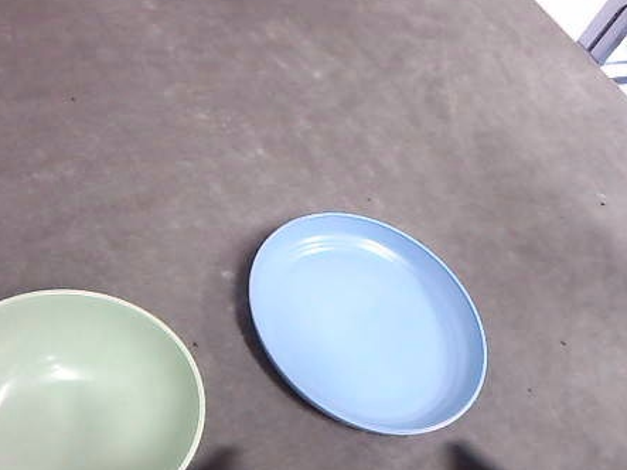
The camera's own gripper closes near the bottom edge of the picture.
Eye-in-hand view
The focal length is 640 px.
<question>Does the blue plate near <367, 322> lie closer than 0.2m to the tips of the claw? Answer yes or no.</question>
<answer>No.</answer>
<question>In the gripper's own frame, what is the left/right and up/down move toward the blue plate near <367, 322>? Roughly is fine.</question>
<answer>Move 0.02m right and 0.12m down.</answer>
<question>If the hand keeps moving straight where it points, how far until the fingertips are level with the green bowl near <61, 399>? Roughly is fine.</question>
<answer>Around 0.23m forward.</answer>
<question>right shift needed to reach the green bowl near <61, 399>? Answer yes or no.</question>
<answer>No.</answer>
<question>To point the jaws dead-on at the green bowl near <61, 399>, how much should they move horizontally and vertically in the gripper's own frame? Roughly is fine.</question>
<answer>It's 0.17m left and 0.11m down.</answer>
